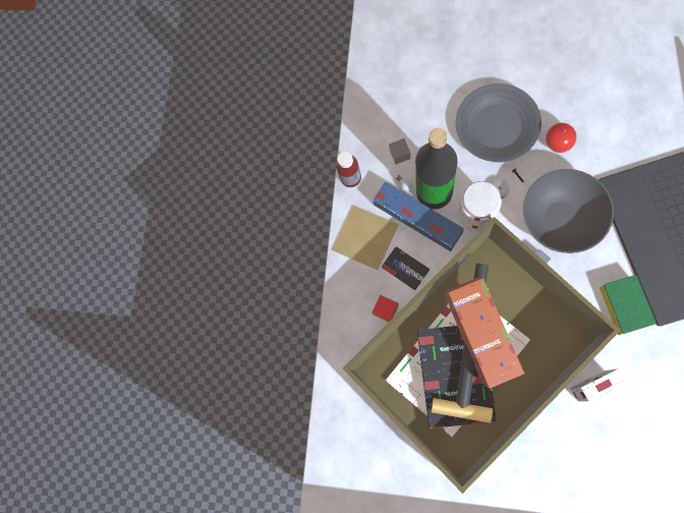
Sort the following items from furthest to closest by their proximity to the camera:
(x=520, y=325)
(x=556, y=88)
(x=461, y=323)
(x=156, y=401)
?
(x=156, y=401) → (x=556, y=88) → (x=520, y=325) → (x=461, y=323)

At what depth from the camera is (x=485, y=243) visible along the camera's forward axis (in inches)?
52.87

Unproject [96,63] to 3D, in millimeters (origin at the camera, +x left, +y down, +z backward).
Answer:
(848, -666, -2273)

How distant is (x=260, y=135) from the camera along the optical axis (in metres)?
2.143

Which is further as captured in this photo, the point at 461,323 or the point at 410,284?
the point at 410,284

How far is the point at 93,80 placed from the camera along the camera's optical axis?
2260mm

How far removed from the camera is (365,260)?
1366 millimetres

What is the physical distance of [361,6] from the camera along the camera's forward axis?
1.494 m

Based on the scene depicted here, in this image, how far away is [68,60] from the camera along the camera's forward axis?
228.9 centimetres

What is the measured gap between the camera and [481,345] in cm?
118.7

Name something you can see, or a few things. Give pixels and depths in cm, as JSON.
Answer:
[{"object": "bottle", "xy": [436, 171], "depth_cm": 117.4}, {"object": "box", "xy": [597, 385], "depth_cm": 118.0}]

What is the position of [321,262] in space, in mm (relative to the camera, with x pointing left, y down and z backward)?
(64, 17, -2029)

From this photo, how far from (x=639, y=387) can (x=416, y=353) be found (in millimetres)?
425

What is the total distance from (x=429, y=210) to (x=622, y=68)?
51.7 cm

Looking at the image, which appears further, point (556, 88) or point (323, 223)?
point (323, 223)

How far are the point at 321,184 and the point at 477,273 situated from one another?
3.023 ft

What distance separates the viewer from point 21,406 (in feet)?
6.708

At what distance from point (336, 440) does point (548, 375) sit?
1.416 ft
